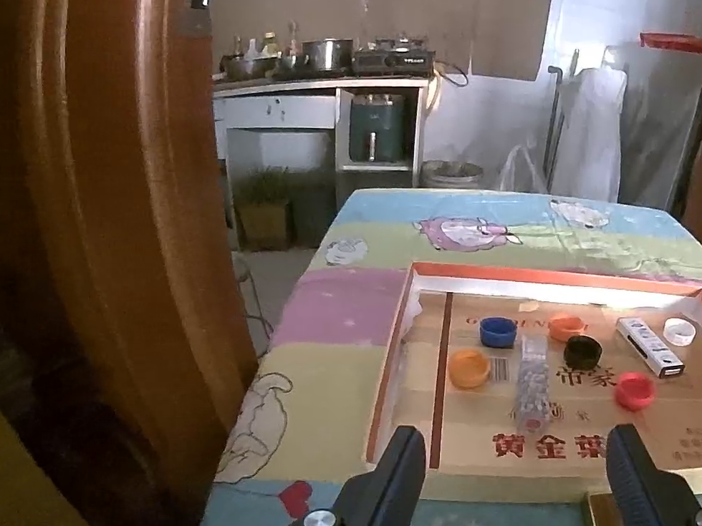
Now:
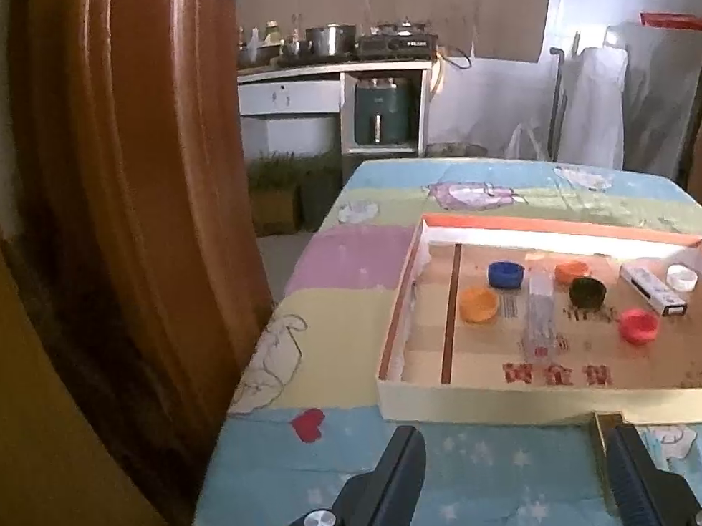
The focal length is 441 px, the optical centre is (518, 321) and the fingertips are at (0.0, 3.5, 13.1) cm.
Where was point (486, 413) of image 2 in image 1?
[476, 490]
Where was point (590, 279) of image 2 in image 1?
[585, 338]
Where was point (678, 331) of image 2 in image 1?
[674, 394]
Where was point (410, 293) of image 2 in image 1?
[398, 352]
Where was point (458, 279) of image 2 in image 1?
[449, 336]
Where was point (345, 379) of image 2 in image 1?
[332, 449]
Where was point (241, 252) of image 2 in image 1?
[219, 298]
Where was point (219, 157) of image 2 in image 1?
[190, 192]
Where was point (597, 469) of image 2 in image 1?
out of view
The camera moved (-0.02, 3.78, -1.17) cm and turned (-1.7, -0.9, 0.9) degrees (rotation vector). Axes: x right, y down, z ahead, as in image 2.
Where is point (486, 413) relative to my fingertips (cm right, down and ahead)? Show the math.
Same point in image 1: (476, 490)
Lens distortion: too large to triangulate
Estimated depth ≈ 24.9 cm
Right of the camera = (x - centre x) × depth / focal length = (486 - 518) × 24.9 / 441 = -1.8 cm
Down from the camera = (y - centre y) × depth / focal length = (413 - 321) × 24.9 / 441 = 5.2 cm
From the fingertips = (right, down, depth) - fingertips = (-1.8, 5.2, 24.9) - (0.0, 3.5, 13.1) = (-1.8, 1.7, 11.8) cm
Between the fingers? no
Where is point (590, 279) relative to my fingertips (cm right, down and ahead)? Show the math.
Same point in image 1: (585, 338)
Lens distortion: small
Corrected for the turn = (585, 338) rotated by (1.7, 0.9, -0.9) degrees = (592, 324)
Shift in y = 324 - 279 = 45 px
Pixels from centre = 324 - 321 = 3 px
Depth = (focal length × move down - pixels from centre × move ahead) / shift = (441 × 3.78 - 3 × (-1.17)) / 45 = (1666.98 - (-3.51)) / 45 = 1670.49 / 45 = 37.1 cm
Right of the camera = (x - centre x) × depth / focal length = (590 - 518) × 37.1 / 441 = 6.1 cm
Down from the camera = (y - centre y) × depth / focal length = (279 - 321) × 37.1 / 441 = -3.5 cm
From the fingertips = (right, down, depth) - fingertips = (6.1, -3.5, 37.1) - (0.0, 3.5, 13.1) = (6.1, -7.0, 24.0) cm
Between the fingers? no
